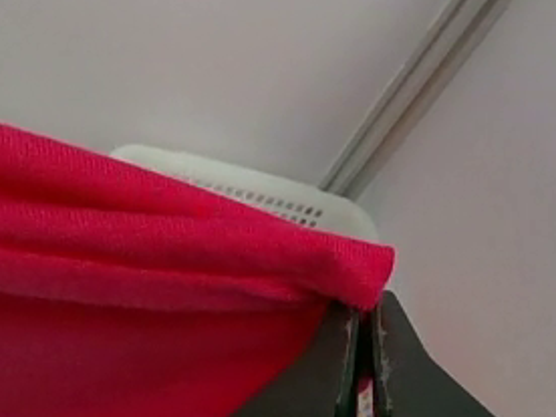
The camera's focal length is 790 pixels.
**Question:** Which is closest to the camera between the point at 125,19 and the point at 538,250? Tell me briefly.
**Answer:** The point at 538,250 is in front.

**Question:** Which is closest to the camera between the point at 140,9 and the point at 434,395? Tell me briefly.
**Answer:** The point at 434,395 is in front.

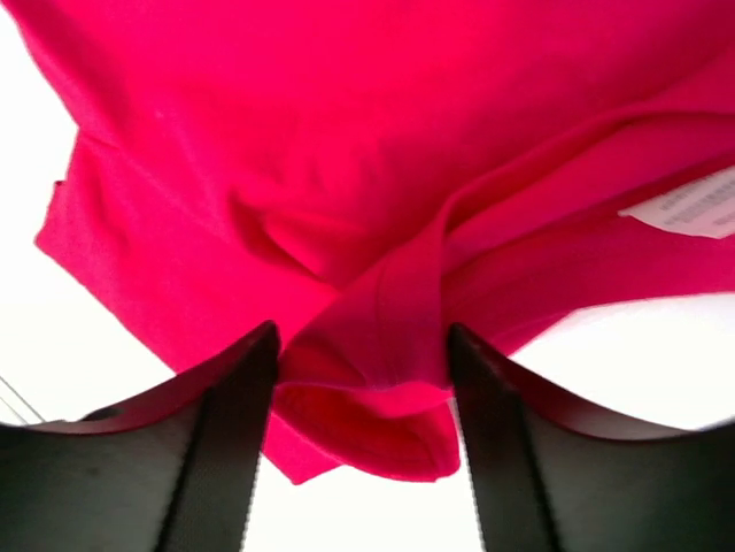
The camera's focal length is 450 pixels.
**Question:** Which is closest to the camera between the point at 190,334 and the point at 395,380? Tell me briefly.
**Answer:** The point at 395,380 is in front.

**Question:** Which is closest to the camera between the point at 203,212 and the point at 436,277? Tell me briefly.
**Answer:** The point at 436,277 is in front.

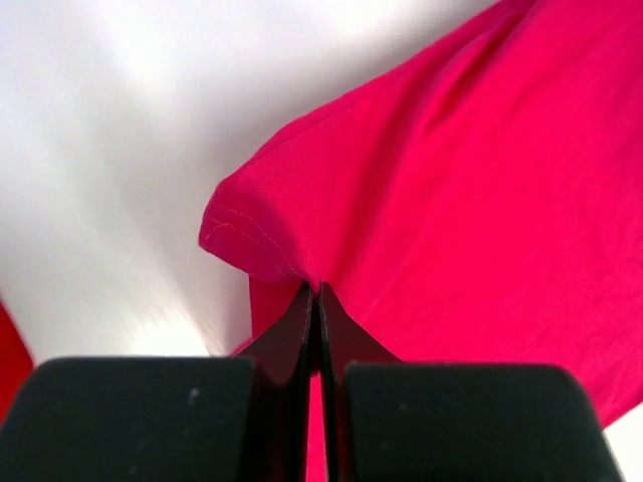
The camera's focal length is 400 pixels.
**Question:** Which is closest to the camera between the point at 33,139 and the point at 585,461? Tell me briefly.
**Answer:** The point at 585,461 is in front.

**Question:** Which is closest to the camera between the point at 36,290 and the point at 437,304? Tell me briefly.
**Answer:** The point at 437,304 is in front.

